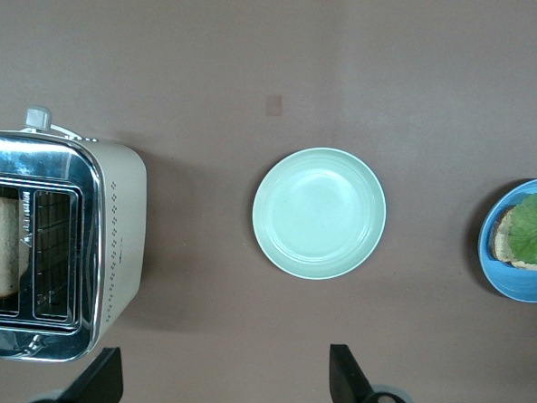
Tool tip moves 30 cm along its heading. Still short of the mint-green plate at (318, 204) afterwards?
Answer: Yes.
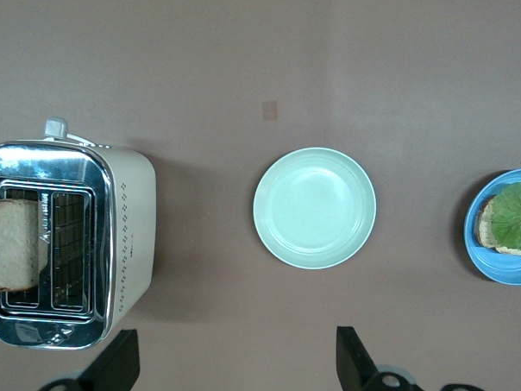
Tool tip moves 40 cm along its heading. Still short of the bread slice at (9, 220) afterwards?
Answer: No.
